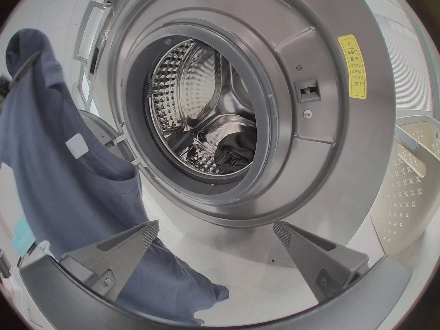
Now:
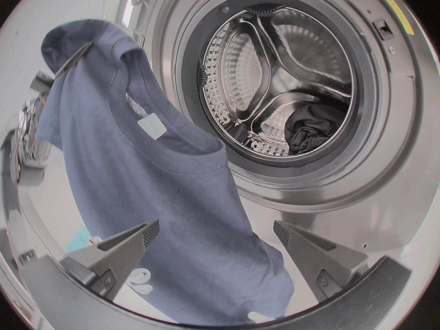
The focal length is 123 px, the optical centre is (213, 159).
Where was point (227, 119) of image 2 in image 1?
[176, 124]
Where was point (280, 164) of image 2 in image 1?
[202, 179]
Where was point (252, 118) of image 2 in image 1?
[199, 127]
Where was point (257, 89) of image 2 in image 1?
[207, 104]
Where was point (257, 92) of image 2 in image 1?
[206, 106]
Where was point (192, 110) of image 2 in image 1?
[134, 118]
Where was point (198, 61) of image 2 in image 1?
[146, 76]
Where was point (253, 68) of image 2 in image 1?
[208, 83]
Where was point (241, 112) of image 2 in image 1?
[191, 120]
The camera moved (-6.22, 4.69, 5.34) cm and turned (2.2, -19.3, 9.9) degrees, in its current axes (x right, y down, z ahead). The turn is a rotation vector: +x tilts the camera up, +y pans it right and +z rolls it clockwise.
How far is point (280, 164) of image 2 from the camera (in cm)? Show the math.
Match in image 1: (202, 179)
Lens distortion: too large to triangulate
Depth by eye ≈ 25.3 cm
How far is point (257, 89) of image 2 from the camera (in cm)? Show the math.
Match in image 1: (207, 104)
Lens distortion: too large to triangulate
Depth by eye ≈ 38.5 cm
